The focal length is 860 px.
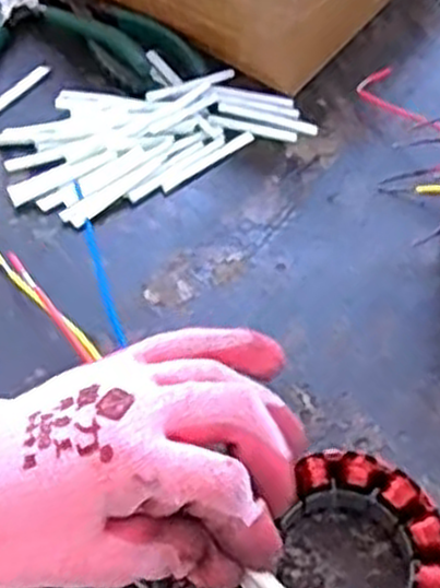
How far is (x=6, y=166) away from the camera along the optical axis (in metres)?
0.489

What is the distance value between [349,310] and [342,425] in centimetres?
6.4

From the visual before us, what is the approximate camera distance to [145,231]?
469 mm

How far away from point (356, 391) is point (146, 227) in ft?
0.471

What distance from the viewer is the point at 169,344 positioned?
34.4cm

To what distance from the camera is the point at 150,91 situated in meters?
0.503

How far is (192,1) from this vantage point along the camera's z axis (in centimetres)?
50.6

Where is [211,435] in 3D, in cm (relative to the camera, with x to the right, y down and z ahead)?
(-0.3, 4.9, 30.8)

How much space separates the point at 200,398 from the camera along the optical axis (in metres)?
0.311

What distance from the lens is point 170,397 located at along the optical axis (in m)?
0.310

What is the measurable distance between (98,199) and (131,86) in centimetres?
8.6

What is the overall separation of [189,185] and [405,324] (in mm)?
143

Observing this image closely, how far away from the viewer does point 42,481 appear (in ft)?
0.957

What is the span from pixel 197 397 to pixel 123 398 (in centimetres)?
2.6

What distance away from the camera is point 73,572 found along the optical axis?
30.8cm

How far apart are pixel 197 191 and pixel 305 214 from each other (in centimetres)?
6.2

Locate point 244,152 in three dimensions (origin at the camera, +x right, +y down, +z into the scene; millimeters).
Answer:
(14, -83, 497)

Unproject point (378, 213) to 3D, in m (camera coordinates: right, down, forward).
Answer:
(0.088, -0.045, 0.473)
